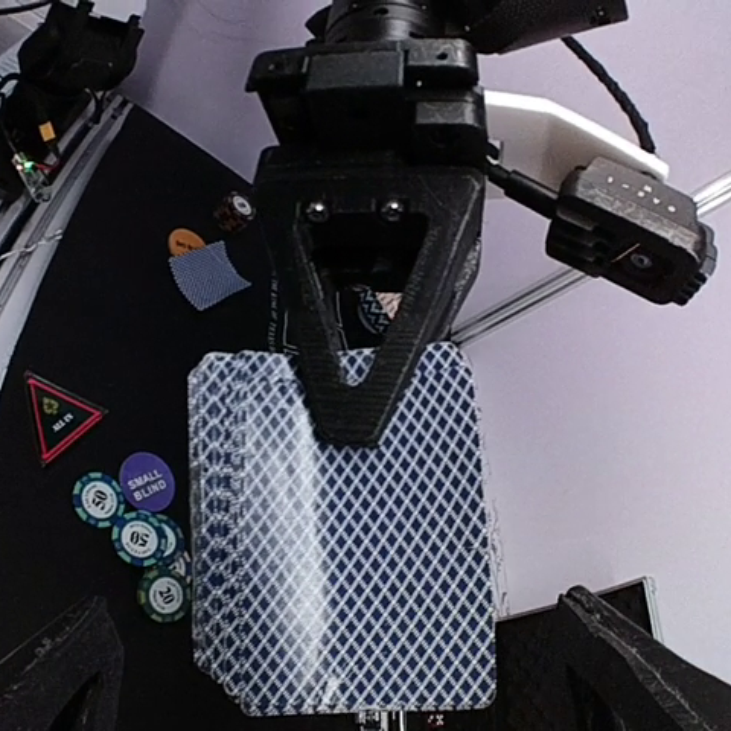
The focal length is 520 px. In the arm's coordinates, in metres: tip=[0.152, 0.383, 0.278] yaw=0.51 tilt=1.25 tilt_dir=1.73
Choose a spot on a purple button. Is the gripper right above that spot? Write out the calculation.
Purple button: pixel (146, 475)
Spot straight below the gripper: (243, 639)
Error right in the picture ≈ 0.070 m, ignoring height (the point only appears left of the landing spot because of the viewpoint)
Error up in the picture ≈ 0.144 m
Picture right, in the arm's axes = (cos(yaw), sin(yaw)) = (cos(0.51), sin(0.51)) = (0.873, 0.488)
Picture up, in the arm's axes = (-sin(yaw), cos(yaw)) = (-0.488, 0.873)
Move = error right × picture right + error up × picture up = 0.070 × (0.873, 0.488) + 0.144 × (-0.488, 0.873) = (-0.009, 0.160) m
New position = tip + move = (0.152, 0.383) + (-0.009, 0.160) = (0.143, 0.543) m
Length of the move = √((-0.009)² + 0.160²) = 0.160 m
Lined up (within 0.02 m)? 0.160 ≥ 0.02, so no
